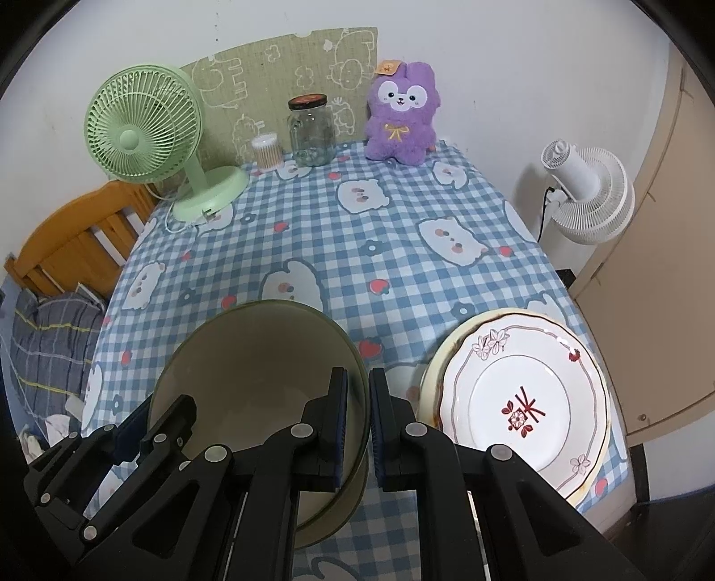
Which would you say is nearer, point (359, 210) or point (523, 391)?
point (523, 391)

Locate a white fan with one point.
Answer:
[586,197]

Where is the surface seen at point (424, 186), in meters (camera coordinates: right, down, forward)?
(0.119, -0.206, 0.431)

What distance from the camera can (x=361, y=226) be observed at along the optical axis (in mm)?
378

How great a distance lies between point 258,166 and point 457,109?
0.471 meters

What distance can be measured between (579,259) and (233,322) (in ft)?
4.940

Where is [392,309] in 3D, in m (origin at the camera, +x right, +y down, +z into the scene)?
(0.041, 0.003, 0.298)

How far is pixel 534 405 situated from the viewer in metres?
0.202

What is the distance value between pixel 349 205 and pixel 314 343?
318mm

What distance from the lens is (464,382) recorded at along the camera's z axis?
0.206m

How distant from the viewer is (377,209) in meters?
0.399

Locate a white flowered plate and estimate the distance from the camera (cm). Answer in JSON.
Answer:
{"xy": [519, 402], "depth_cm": 20.6}

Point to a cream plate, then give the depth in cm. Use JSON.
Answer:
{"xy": [427, 385], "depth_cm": 20.9}

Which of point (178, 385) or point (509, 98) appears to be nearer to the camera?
point (178, 385)

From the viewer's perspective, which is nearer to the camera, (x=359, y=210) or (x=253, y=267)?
(x=253, y=267)

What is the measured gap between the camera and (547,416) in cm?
19.3

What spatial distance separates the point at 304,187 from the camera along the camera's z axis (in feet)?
1.464

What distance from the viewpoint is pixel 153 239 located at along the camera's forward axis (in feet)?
1.348

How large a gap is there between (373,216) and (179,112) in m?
0.327

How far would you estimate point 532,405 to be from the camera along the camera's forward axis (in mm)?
202
